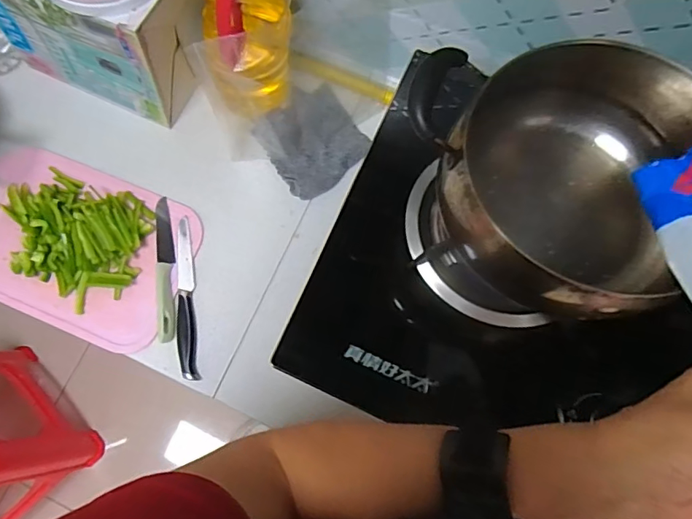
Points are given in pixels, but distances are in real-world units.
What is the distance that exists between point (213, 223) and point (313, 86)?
0.823ft

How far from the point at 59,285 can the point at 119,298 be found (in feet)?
0.252

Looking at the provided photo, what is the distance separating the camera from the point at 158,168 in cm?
67.7

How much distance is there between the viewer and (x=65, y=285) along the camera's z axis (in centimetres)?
59.1

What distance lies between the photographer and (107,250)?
59.2 centimetres

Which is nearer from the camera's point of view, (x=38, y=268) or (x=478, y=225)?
(x=478, y=225)

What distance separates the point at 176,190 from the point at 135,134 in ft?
0.369

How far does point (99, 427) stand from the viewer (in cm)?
126.2

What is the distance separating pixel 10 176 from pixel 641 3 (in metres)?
0.752

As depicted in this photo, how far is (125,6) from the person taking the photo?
1.620 ft

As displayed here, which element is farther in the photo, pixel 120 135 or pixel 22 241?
pixel 120 135

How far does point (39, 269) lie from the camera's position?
59.3cm

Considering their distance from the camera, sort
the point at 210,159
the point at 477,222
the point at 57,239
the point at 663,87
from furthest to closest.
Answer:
the point at 210,159 → the point at 57,239 → the point at 663,87 → the point at 477,222

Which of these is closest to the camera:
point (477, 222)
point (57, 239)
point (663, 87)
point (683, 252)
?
point (683, 252)

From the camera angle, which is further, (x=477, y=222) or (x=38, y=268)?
(x=38, y=268)

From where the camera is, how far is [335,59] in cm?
69.5

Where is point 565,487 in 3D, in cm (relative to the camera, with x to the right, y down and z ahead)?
(11.3, 12.2, 29.1)

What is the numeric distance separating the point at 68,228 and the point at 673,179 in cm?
60.4

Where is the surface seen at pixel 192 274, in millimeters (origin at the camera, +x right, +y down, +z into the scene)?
(-205, 20, 628)

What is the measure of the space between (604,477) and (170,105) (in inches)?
24.39

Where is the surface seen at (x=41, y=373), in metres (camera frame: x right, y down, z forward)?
(-0.771, 0.286, 1.156)

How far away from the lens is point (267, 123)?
646 millimetres

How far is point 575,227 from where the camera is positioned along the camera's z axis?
0.531m
